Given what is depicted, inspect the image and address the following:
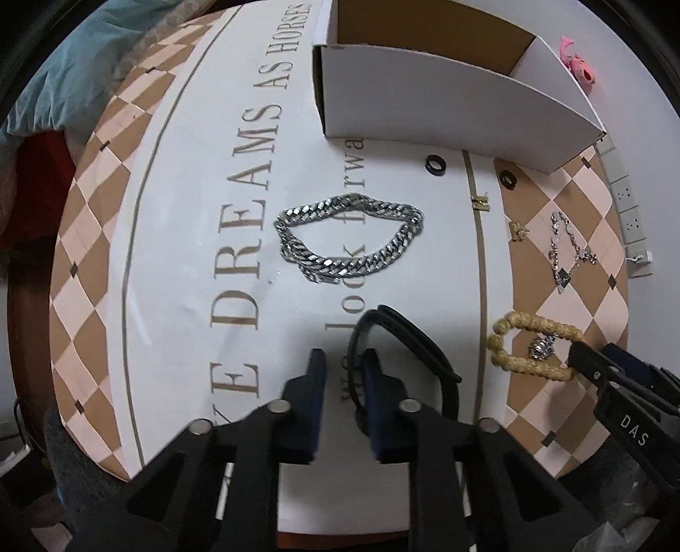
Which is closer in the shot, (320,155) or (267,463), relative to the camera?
(267,463)

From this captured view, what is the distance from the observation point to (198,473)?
0.048m

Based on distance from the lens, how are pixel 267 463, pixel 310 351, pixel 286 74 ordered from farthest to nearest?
pixel 286 74 > pixel 310 351 > pixel 267 463

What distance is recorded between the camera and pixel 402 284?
0.134m

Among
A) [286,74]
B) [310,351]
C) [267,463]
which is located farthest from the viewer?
[286,74]

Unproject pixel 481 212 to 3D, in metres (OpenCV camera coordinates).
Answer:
(0.086, -0.047, 0.140)

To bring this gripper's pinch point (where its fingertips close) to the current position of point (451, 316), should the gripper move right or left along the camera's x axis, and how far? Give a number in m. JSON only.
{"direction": "right", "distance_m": 0.060}

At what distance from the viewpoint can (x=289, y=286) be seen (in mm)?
133

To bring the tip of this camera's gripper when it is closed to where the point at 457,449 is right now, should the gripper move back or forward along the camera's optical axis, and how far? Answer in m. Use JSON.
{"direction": "back", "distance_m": 0.067}

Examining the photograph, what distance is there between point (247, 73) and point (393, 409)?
24.9 cm

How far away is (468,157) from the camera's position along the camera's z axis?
144 millimetres

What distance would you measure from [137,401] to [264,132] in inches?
7.84

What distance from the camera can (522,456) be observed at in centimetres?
4.9

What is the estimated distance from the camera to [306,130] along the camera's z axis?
0.143 metres

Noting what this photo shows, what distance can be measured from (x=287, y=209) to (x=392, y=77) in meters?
0.089

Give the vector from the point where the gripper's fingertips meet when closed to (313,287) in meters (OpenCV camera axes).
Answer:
(-0.015, -0.035, 0.002)

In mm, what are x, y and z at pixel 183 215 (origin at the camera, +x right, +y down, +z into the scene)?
(-98, -45, 136)

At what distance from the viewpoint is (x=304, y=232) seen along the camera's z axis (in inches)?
5.35

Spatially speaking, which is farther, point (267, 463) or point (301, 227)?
point (301, 227)

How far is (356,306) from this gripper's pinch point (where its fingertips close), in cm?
2.7

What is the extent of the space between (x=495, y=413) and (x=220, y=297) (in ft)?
0.577

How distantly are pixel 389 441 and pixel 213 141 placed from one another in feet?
0.636

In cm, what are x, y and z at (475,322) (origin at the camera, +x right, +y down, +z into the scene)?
(7.5, 1.9, 13.3)

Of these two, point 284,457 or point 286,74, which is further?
point 286,74

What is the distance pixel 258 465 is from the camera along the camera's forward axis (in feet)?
0.175

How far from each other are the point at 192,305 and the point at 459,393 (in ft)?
0.521

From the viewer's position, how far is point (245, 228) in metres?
0.135
